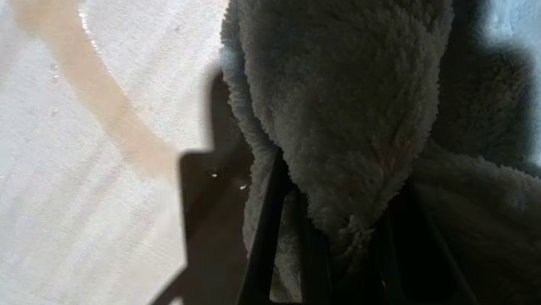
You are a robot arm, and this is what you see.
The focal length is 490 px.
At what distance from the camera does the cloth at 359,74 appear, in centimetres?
9.4 centimetres.
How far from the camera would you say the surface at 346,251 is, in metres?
0.091 metres.
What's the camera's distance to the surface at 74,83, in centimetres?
16.2 centimetres.
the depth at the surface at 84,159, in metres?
0.170 metres.
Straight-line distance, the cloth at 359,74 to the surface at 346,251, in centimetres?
3.4 centimetres.
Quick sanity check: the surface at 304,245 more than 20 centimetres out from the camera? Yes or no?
No.
